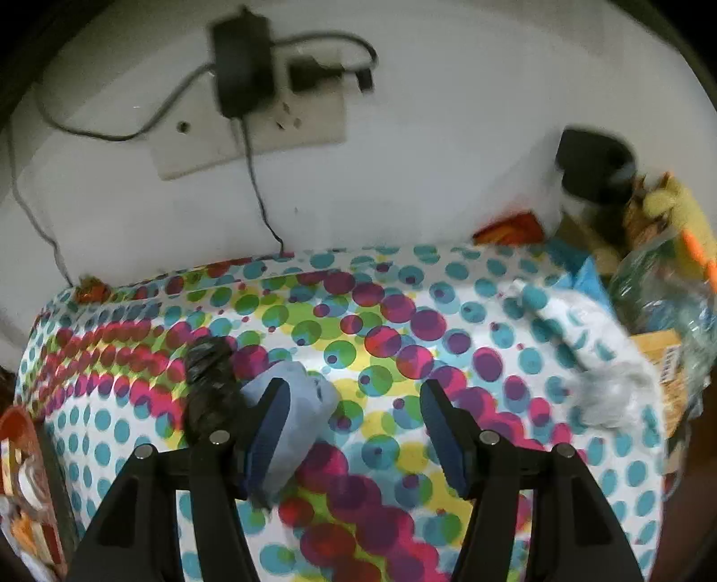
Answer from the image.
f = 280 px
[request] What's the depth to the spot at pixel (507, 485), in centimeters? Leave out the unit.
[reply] 5.1
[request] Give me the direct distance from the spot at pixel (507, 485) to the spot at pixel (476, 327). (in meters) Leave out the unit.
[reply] 0.174
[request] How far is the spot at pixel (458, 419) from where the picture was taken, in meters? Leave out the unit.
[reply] 0.082
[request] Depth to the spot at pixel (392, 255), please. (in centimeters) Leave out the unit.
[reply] 26.8
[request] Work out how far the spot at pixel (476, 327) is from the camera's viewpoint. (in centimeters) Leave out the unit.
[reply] 21.1
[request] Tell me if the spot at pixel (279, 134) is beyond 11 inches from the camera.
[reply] no
